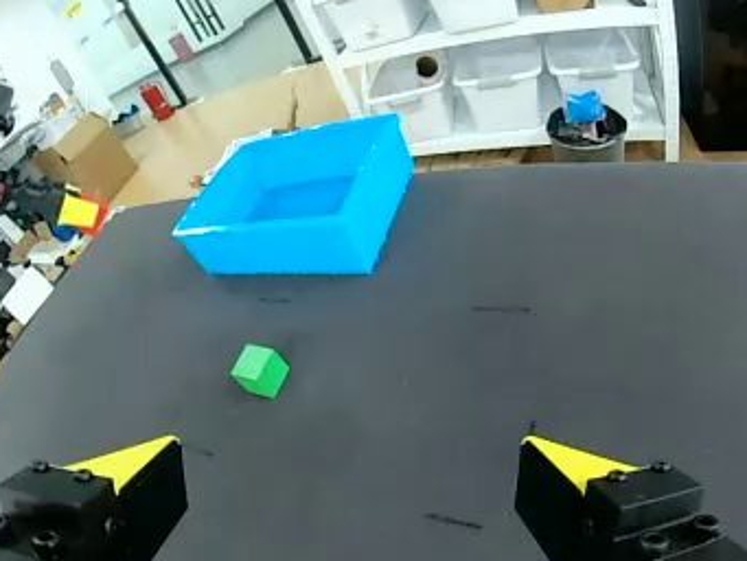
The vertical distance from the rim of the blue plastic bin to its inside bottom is 68 mm.
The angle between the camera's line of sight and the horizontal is 42°.
